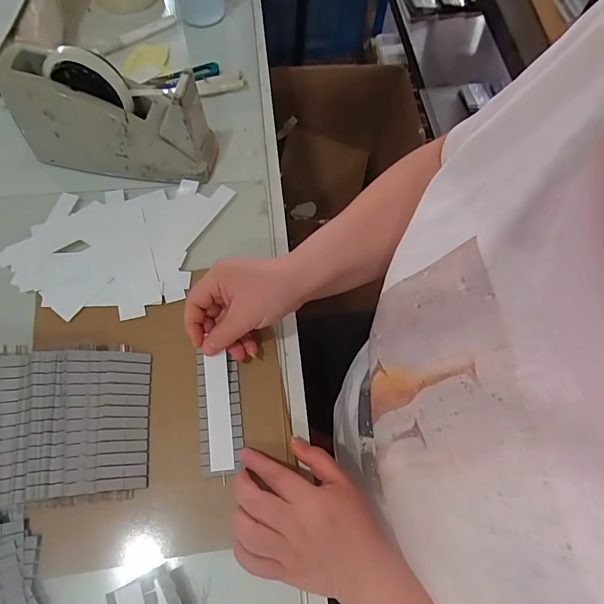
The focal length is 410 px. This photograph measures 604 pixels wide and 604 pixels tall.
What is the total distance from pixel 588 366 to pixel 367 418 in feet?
0.70

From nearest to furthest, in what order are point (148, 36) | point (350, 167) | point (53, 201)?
point (53, 201), point (148, 36), point (350, 167)

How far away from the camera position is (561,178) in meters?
0.24

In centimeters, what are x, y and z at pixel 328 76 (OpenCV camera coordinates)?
(5.0, -49.4, 99.0)

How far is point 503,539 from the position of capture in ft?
0.69

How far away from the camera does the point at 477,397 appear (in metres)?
0.24

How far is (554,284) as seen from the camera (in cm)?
23.3

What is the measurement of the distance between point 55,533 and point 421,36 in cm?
144.2

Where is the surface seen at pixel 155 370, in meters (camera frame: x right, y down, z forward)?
(-0.143, 0.069, 0.377)

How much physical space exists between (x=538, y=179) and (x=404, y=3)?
1.32 meters

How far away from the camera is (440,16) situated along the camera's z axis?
1288 millimetres

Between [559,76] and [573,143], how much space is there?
41mm

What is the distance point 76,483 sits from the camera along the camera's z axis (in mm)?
302

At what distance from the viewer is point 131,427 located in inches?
13.56

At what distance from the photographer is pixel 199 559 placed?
0.31 m

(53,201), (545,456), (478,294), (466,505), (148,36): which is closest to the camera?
(545,456)

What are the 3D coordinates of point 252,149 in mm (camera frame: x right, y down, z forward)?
(-64, -180, 517)

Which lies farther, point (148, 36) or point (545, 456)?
point (148, 36)

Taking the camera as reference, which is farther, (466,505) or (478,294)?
(478,294)

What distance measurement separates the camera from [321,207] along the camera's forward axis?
46.28 inches

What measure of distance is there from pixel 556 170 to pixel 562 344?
94 mm

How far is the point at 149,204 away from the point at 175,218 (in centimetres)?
3.5

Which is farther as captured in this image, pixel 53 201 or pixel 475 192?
pixel 53 201
